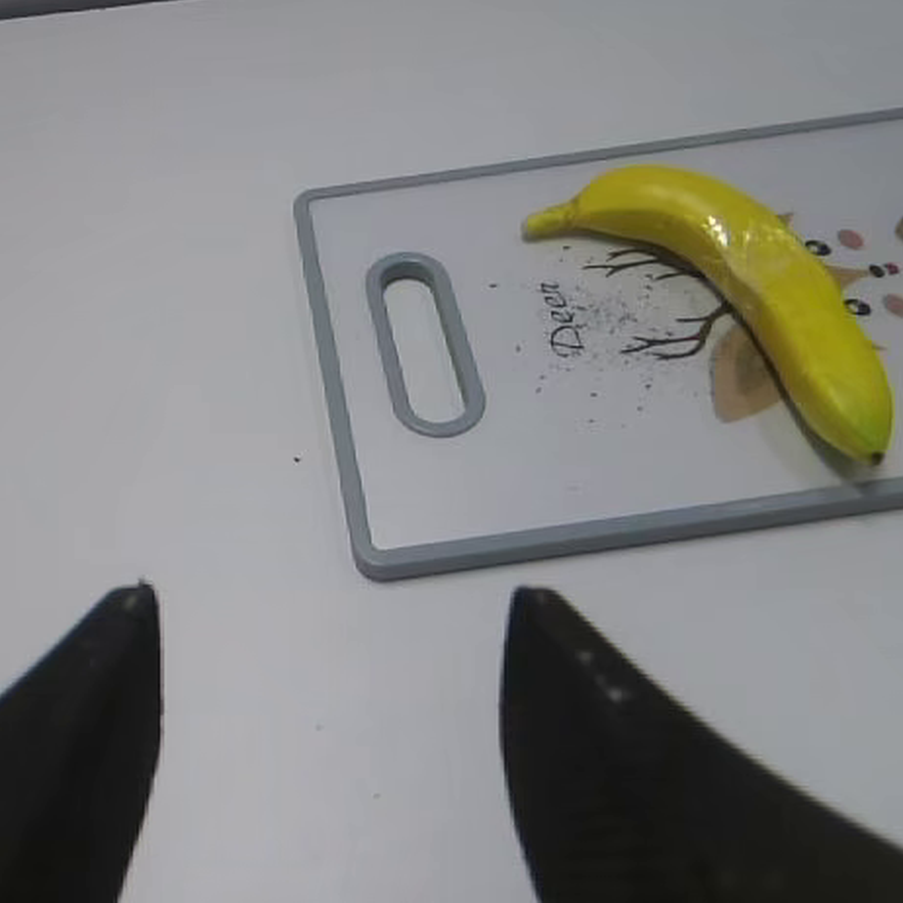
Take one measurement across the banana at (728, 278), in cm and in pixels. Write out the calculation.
Actual size ≈ 16.2 cm
Edges: (588, 184), (891, 389)
Apparent size = √((891 - 588)² + (389 - 184)²) = 366 px
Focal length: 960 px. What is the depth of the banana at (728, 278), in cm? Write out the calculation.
Distance from the camera = focal length × actual size / apparent size = 960 × 16.2 / 366 = 42.5 cm
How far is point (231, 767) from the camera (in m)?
0.34
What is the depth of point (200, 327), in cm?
45.9
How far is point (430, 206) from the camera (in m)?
0.49
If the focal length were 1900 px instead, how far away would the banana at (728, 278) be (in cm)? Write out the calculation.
Distance from the camera = focal length × actual size / apparent size = 1900 × 16.2 / 366 = 84.1 cm
